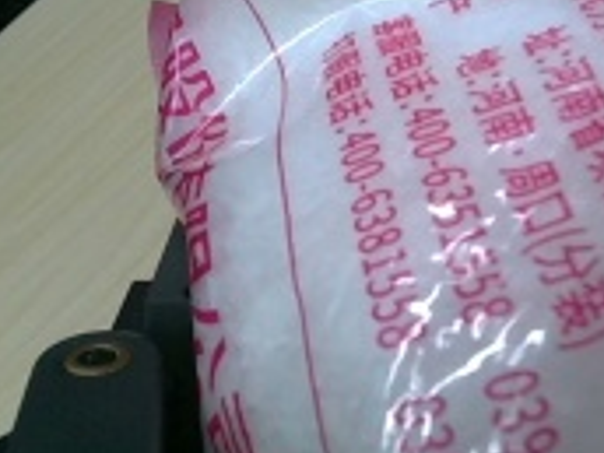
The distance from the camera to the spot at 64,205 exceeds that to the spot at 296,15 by nine inches.
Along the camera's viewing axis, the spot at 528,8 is four inches out.
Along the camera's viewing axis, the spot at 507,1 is four inches out.
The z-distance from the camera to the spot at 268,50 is four inches.
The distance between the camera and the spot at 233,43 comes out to four inches.
